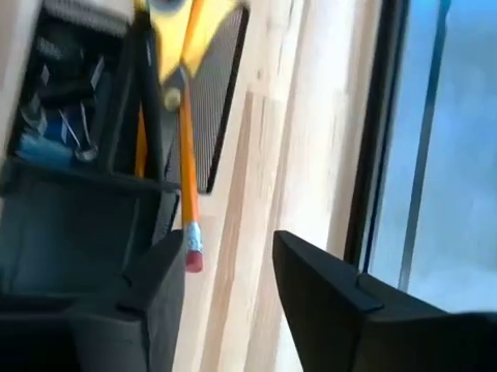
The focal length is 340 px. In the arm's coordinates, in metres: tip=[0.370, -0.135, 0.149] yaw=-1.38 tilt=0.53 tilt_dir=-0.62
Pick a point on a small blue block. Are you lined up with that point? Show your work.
Small blue block: at (47, 150)
Spot straight below the gripper: (137, 209)
Offset right in the image ≈ -0.061 m
Offset up in the image ≈ 0.040 m
Image right, in the arm's axes = (cos(yaw), sin(yaw)) = (cos(-1.38), sin(-1.38)) = (0.190, -0.982)
Image up, in the arm's axes = (-sin(yaw), cos(yaw)) = (0.982, 0.190)
Move = offset right * image right + offset up * image up = -0.061 * (0.190, -0.982) + 0.040 * (0.982, 0.190) = (0.028, 0.068) m
Target = tip + move = (0.370, -0.135) + (0.028, 0.068) = (0.398, -0.067) m
Distance to move = sqrt(0.028^2 + 0.068^2) = 0.074 m
Lined up (within 0.02 m)? 0.074 >= 0.02, so no
